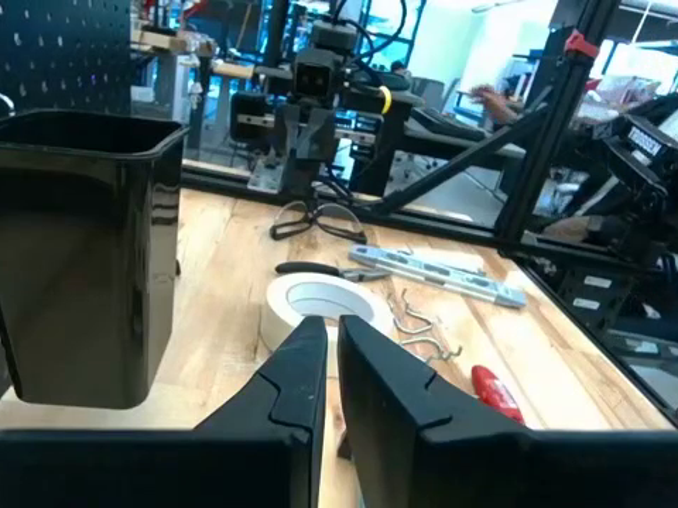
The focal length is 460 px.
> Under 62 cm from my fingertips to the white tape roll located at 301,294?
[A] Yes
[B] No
A
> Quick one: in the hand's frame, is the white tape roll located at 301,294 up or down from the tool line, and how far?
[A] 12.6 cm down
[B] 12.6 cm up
A
